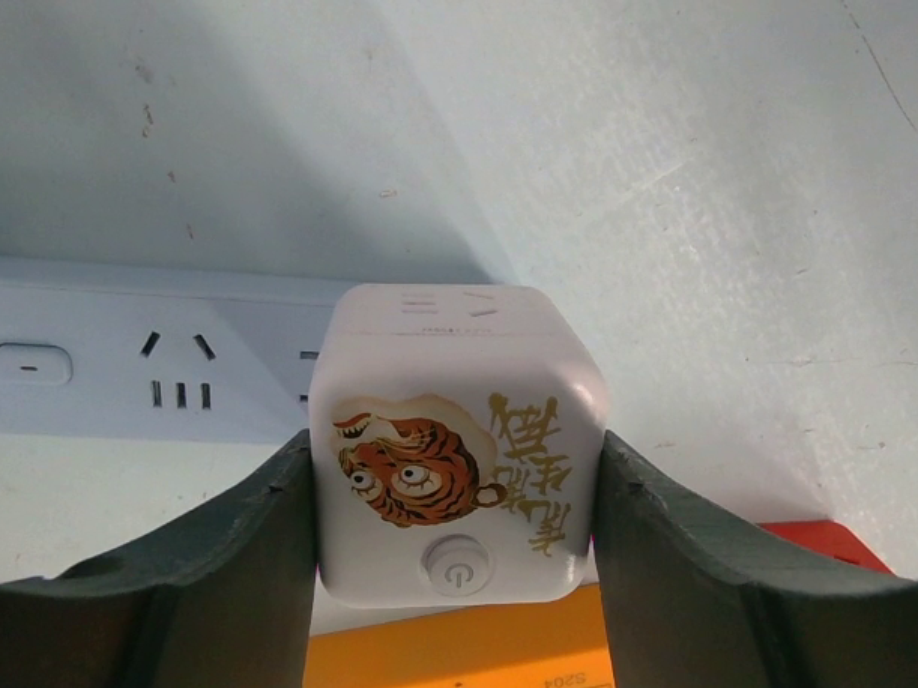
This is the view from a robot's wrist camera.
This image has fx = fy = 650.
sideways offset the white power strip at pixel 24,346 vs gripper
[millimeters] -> left: 112 mm
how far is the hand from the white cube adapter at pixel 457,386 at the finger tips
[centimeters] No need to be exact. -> about 4 cm
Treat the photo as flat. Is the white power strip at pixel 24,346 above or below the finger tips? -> above
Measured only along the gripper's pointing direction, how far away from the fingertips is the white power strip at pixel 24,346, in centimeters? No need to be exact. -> about 3 cm
